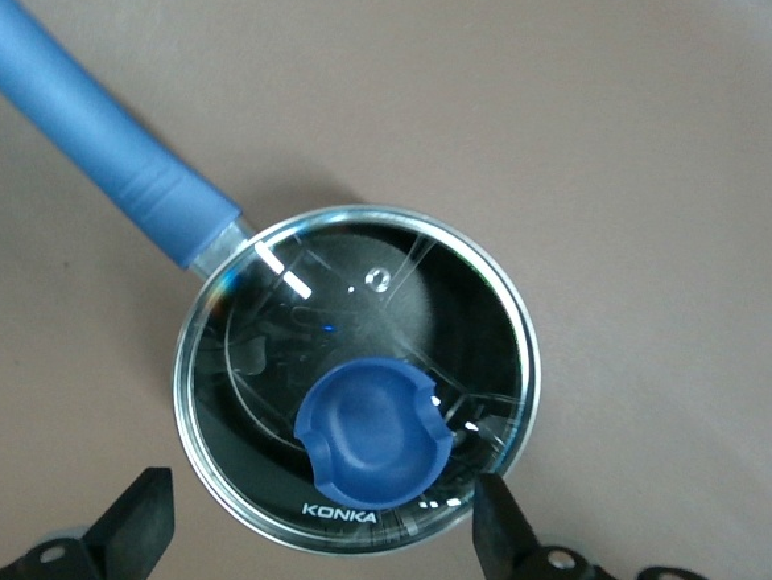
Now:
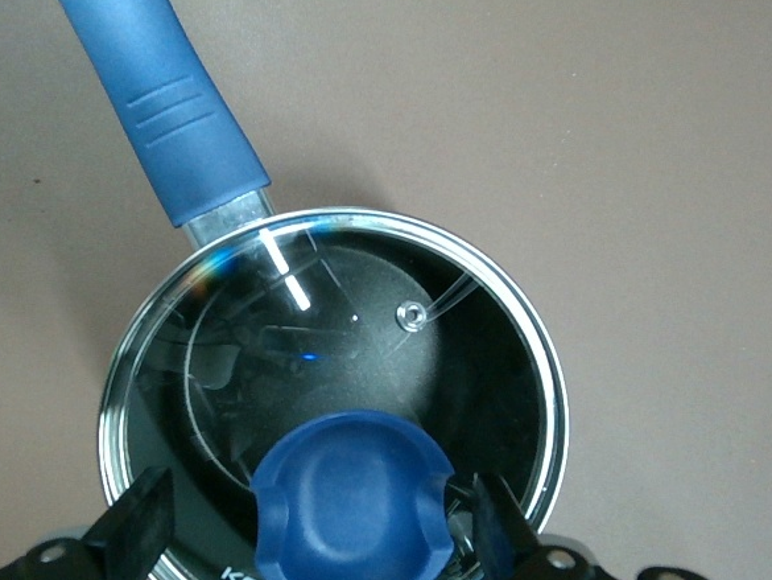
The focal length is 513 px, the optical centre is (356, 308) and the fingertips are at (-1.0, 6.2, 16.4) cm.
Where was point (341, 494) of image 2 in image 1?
[362, 423]
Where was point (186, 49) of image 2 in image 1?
[147, 140]
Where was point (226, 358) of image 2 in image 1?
[257, 348]
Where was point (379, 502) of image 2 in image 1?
[392, 421]
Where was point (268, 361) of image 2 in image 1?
[291, 339]
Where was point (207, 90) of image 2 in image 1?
[172, 161]
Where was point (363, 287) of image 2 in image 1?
[348, 262]
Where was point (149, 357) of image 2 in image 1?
[199, 367]
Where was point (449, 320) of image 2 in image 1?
[427, 266]
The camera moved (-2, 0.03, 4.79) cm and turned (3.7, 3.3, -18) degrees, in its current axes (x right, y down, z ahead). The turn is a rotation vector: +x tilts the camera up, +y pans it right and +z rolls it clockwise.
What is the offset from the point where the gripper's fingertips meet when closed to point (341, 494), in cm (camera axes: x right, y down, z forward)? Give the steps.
Same point in image 1: (362, 423)
Lens distortion: small
Corrected for the turn = (362, 423) rotated by (-3.7, -3.3, 18) degrees = (291, 450)
Disparity in x = 291 − 341 = -50 px
Pixels from centre = 291 − 356 = -65 px
Depth = (focal length × move right − pixels from centre × move ahead) ÷ disparity = (513 × (-2) − (-65) × 4.79) ÷ (-50) = (-1026 − (-311.35)) ÷ (-50) = -714.65 ÷ (-50) = 14.3 cm
Right of the camera = (x − centre x) × depth ÷ focal length = (341 − 356) × 14.3 ÷ 513 = -0.4 cm
Down from the camera = (y − centre y) × depth ÷ focal length = (494 − 308) × 14.3 ÷ 513 = 5.2 cm
From the fingertips = (right, down, depth) − fingertips = (-0.4, 5.2, 14.3) − (-1.0, 6.2, 16.4) = (0.6, -1.0, -2.1) cm
Would the fingertips close on that exact spot? maybe
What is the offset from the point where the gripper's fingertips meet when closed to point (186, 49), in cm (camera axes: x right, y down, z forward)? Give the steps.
Same point in image 1: (147, 140)
Lens distortion: small
Corrected for the turn = (147, 140) rotated by (-3.7, -3.3, 18) degrees = (175, 112)
Disparity in y = 112 − 49 = 63 px
Pixels from centre = 112 − 308 = -196 px
Depth = (focal length × move down − pixels from centre × move ahead) ÷ disparity = (513 × 0.03 − (-196) × 4.79) ÷ 63 = (15.39 − (-938.84)) ÷ 63 = 954.23 ÷ 63 = 15.1 cm
Right of the camera = (x − centre x) × depth ÷ focal length = (186 − 356) × 15.1 ÷ 513 = -5.0 cm
Down from the camera = (y − centre y) × depth ÷ focal length = (49 − 308) × 15.1 ÷ 513 = -7.6 cm
From the fingertips = (right, down, depth) − fingertips = (-5.0, -7.6, 15.1) − (-1.0, 6.2, 16.4) = (-4.0, -13.8, -1.3) cm
Would the fingertips close on that exact spot? no
